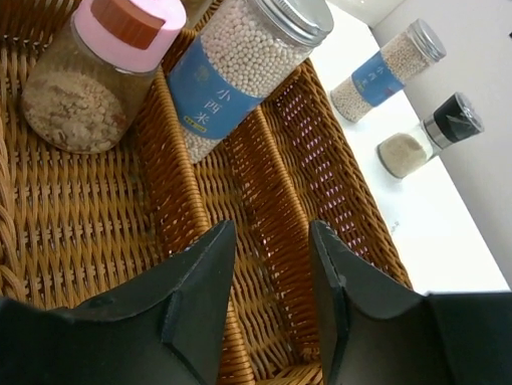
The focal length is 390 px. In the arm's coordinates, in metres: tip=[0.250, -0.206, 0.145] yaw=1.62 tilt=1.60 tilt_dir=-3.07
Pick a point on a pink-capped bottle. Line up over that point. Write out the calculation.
Pink-capped bottle: pixel (87, 84)
Spot straight below the gripper: (131, 325)
Gap right in the image ≈ -0.077 m
Gap up in the image ≈ 0.096 m
Image right, in the arm's axes = (cos(yaw), sin(yaw)) = (cos(1.62), sin(1.62)) = (-0.049, 0.999)
Image up, in the arm's axes = (-sin(yaw), cos(yaw)) = (-0.999, -0.049)
Move = gap right · image right + gap up · image up = -0.077 · (-0.049, 0.999) + 0.096 · (-0.999, -0.049) = (-0.092, -0.082) m
Target = tip + move = (0.250, -0.206) + (-0.092, -0.082) = (0.158, -0.288) m
Length of the move = √((-0.092)² + (-0.082)²) = 0.123 m
Lined up already (within 0.02 m)? 0.123 ≥ 0.02, so no
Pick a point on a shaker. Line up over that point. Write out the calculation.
Shaker: pixel (454, 122)
Spot straight below the gripper: (131, 325)
Gap right in the image ≈ 0.299 m
Gap up in the image ≈ 0.303 m
Image right, in the arm's axes = (cos(yaw), sin(yaw)) = (cos(1.62), sin(1.62)) = (-0.049, 0.999)
Image up, in the arm's axes = (-sin(yaw), cos(yaw)) = (-0.999, -0.049)
Move = gap right · image right + gap up · image up = 0.299 · (-0.049, 0.999) + 0.303 · (-0.999, -0.049) = (-0.317, 0.284) m
Target = tip + move = (0.250, -0.206) + (-0.317, 0.284) = (-0.067, 0.078) m
Length of the move = √((-0.317)² + 0.284²) = 0.426 m
Lined up already (within 0.02 m)? 0.426 ≥ 0.02, so no
